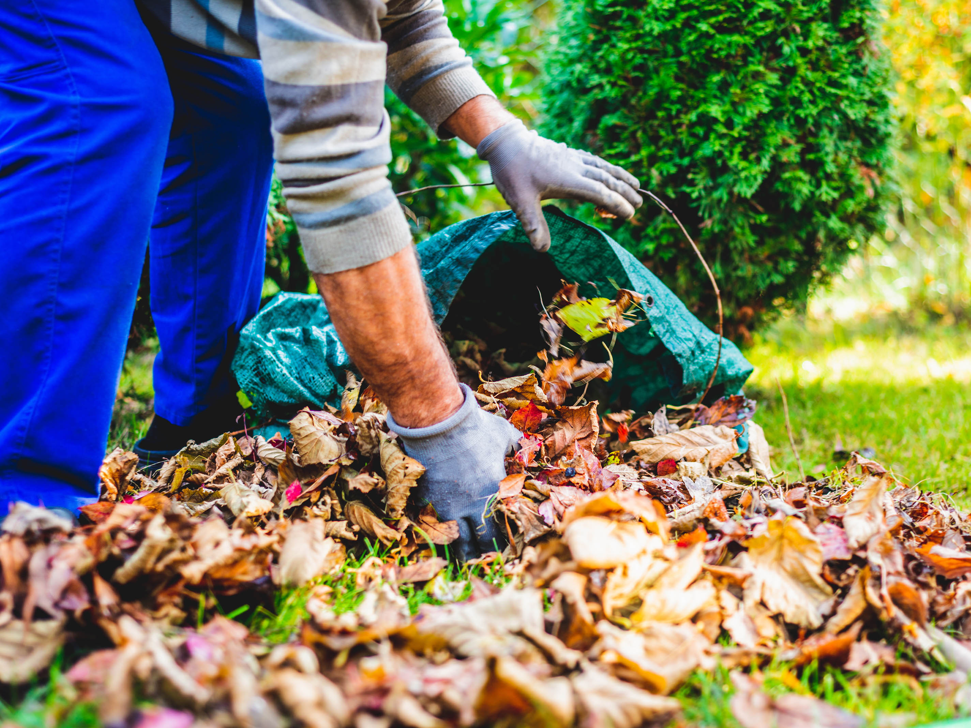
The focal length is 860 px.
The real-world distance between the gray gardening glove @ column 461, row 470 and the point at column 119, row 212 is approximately 16 inches.
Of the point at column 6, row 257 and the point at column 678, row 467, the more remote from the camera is the point at column 678, row 467.
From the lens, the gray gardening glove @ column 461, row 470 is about 33 inches away.
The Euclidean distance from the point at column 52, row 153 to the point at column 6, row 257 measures 4 inches.
